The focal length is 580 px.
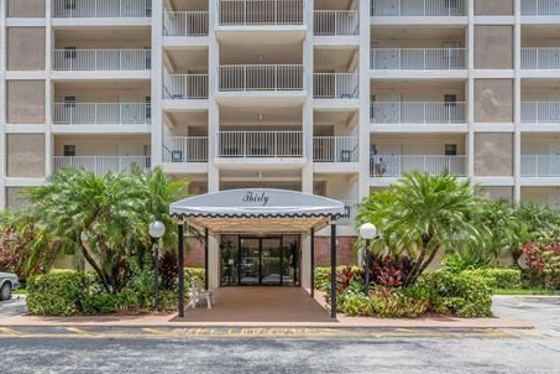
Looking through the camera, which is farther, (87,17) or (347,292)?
(87,17)

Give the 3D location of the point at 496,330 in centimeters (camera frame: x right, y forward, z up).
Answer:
(508, 1388, -335)

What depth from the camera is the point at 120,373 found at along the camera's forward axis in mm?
9323

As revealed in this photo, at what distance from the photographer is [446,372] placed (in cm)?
967

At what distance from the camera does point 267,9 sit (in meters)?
25.2

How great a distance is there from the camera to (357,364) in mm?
10161

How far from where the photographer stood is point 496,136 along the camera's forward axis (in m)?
26.1

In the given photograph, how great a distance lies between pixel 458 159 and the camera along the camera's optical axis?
26.7 meters

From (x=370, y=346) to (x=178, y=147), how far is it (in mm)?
15376

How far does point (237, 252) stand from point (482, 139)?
12015mm

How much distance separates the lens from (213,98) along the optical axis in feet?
77.5

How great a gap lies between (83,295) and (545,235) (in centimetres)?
1771

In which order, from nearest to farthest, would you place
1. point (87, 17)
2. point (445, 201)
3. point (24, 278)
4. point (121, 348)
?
point (121, 348), point (445, 201), point (24, 278), point (87, 17)

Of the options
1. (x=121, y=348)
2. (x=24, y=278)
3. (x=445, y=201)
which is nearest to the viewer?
(x=121, y=348)

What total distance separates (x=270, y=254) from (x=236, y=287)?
83.5 inches

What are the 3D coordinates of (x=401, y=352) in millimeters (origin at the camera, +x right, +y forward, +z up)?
(2313, 11256, -3155)

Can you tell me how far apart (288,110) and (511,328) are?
1404 centimetres

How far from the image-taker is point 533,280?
23.4 metres

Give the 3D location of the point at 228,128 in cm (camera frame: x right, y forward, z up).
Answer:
(-240, 2643, 271)

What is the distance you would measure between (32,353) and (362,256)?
36.1 ft

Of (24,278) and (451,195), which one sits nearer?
(451,195)

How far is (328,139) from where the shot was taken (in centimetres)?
2530

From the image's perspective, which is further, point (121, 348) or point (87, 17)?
point (87, 17)
